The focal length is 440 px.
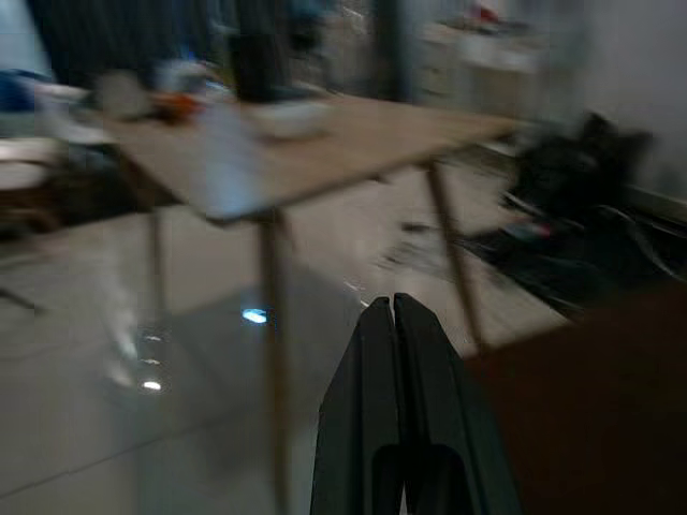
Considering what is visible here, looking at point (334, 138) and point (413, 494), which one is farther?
point (334, 138)

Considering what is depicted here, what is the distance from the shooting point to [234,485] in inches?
35.52

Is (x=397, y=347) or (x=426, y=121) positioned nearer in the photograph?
(x=397, y=347)

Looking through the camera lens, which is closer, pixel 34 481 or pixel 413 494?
pixel 413 494

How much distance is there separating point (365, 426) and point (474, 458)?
1.8cm

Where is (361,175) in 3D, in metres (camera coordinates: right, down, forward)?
(0.025, -0.123, 0.704)

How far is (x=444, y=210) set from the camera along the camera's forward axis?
0.934m

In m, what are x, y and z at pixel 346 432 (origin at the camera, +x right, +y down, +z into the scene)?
(0.000, 0.030, 0.073)

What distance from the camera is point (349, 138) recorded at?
85.1cm

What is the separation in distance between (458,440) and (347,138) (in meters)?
0.818

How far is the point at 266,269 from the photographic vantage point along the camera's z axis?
2.453 ft

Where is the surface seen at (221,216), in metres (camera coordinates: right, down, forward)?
(-0.167, -0.050, 0.597)

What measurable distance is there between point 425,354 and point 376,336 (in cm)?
1.0

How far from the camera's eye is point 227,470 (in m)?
0.932

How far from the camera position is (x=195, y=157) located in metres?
0.858

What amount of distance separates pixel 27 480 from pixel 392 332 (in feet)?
3.919

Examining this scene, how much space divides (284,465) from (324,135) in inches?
25.14

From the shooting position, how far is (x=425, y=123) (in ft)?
2.901

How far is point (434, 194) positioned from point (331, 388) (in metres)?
0.852

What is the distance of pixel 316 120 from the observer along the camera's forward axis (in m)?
0.950

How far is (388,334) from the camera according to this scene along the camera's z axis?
0.084 meters
